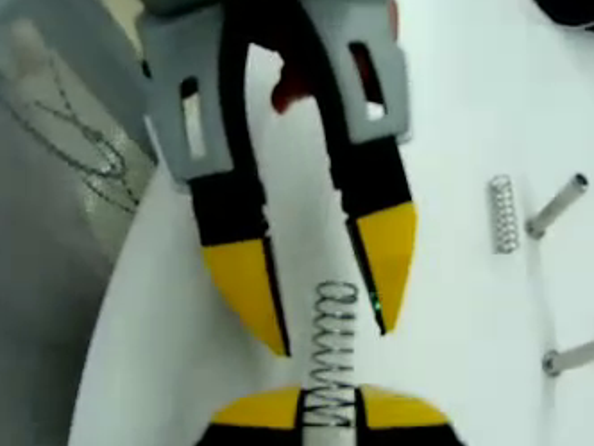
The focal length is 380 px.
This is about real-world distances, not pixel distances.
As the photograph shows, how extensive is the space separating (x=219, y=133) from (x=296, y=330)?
0.372ft

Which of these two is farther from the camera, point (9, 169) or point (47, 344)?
point (47, 344)

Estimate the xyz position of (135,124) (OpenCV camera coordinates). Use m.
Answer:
(-0.117, -0.069, 0.246)

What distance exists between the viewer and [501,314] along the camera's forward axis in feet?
0.616

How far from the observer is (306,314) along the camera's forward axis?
0.631ft

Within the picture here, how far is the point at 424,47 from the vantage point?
0.302 meters

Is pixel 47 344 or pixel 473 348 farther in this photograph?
pixel 47 344

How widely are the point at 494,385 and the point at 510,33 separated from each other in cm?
36.0

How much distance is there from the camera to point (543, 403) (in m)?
0.160

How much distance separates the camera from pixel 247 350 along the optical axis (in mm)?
184

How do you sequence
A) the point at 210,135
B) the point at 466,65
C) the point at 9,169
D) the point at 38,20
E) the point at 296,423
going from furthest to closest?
the point at 466,65 → the point at 9,169 → the point at 38,20 → the point at 210,135 → the point at 296,423

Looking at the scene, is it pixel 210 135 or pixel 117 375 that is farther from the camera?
pixel 117 375

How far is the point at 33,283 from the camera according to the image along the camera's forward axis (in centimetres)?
21.2

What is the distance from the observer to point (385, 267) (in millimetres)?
119

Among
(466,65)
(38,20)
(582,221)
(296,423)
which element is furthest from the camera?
(466,65)

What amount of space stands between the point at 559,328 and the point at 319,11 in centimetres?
21.3

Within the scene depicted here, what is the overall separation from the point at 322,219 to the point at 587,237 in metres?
0.190

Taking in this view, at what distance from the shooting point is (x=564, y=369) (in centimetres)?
15.6

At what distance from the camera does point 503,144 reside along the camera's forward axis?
247 mm

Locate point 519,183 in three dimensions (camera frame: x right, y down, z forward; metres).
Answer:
(0.155, -0.027, 0.231)

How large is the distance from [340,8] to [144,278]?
171mm

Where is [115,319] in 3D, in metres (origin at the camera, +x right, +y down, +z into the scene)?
(-0.103, 0.054, 0.191)

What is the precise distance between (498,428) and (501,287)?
8.3 centimetres
